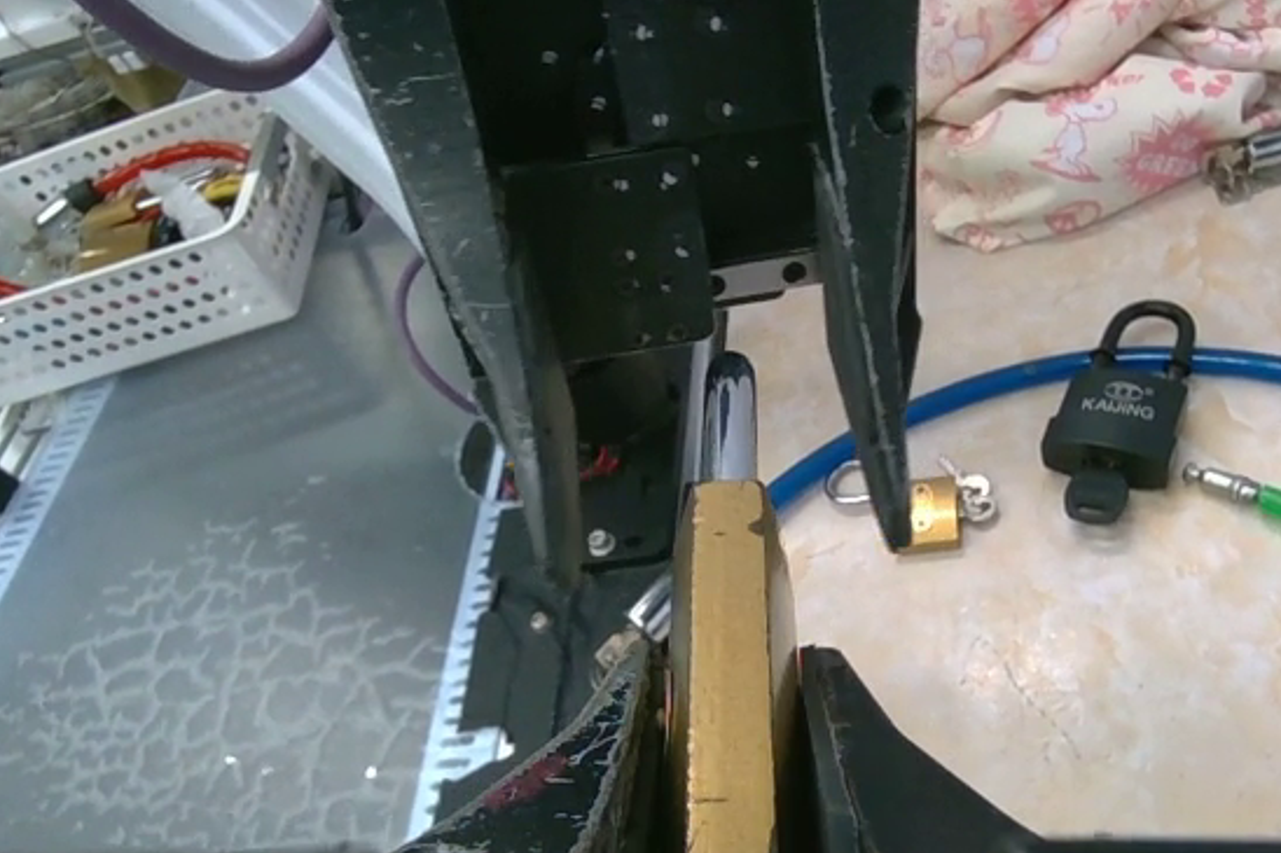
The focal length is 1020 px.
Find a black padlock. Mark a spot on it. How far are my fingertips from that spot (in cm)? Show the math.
Where the fingertips would meet: pixel (749, 665), depth: about 14.9 cm
Black padlock: pixel (1109, 435), depth: about 44.5 cm
Forward = object depth - fingertip depth = 44.5 - 14.9 = 29.6 cm
Right of the fingertips: about 15.0 cm
Down from the fingertips: about -6.0 cm
Total distance = sqrt(forward^2 + right^2 + down^2) = sqrt(29.6^2 + 15.0^2 + (-6.0)^2) = 33.7 cm
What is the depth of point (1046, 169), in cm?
52.5
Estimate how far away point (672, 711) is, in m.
0.111
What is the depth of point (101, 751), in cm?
53.4
